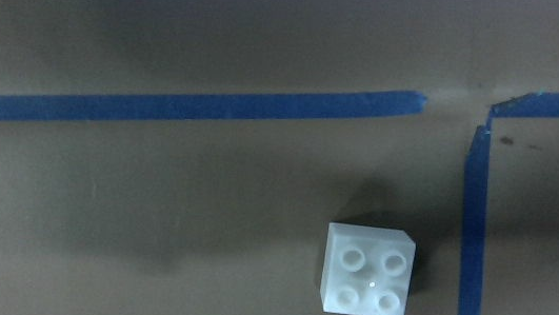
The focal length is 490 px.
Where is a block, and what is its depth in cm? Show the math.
Position in the image: (367, 260)
Edge pixels: (324, 266), (410, 276)
Span in pixels = √((410 − 324)² + (276 − 266)²) = 87 px
Actual span ≈ 3.2 cm
Depth = focal length × actual span / span in pixels = 490 × 3.2 / 87 = 18.0 cm
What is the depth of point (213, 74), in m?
0.187
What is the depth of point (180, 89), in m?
0.188
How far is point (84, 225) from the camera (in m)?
0.195
